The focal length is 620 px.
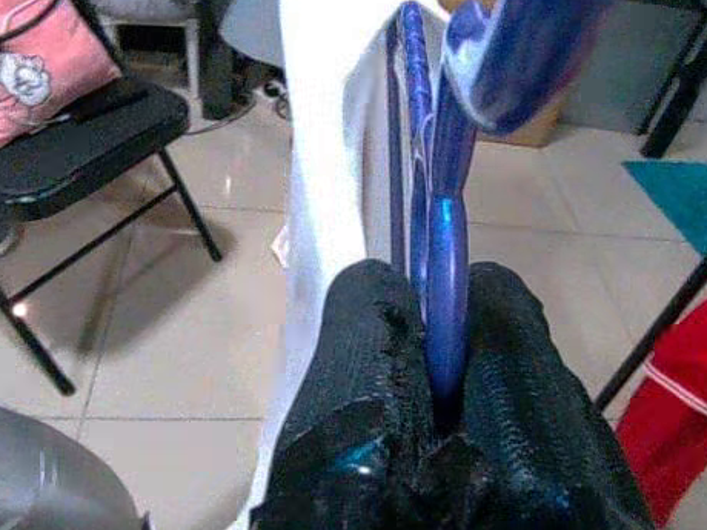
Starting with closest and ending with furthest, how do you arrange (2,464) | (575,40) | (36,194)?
(575,40) < (2,464) < (36,194)

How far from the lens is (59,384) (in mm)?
1079

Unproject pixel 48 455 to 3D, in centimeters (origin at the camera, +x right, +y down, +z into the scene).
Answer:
(-22.0, 13.7, 46.1)

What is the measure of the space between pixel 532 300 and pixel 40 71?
3.446ft

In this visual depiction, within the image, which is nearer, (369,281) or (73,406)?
(369,281)

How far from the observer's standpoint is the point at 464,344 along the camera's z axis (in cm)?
7.2

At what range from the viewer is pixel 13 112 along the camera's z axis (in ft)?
3.116

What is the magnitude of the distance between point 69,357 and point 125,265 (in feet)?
0.797

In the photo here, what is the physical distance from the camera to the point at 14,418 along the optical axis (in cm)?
45.4

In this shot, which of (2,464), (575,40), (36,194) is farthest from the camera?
(36,194)

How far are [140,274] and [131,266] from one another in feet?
0.107

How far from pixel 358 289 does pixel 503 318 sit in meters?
0.018

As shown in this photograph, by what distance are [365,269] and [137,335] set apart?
46.86 inches

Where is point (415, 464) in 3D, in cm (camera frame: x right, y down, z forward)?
(0.6, 2.0, 6.1)

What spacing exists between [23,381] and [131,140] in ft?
1.540

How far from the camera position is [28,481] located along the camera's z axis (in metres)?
0.440

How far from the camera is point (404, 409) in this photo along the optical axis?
0.062m

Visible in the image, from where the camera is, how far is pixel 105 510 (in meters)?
0.522

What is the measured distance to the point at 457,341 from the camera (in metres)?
0.072

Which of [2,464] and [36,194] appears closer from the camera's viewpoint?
[2,464]

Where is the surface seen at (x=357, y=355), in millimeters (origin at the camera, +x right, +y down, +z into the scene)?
(0, 10, 69)

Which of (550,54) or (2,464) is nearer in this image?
(550,54)

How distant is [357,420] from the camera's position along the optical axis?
0.201 ft
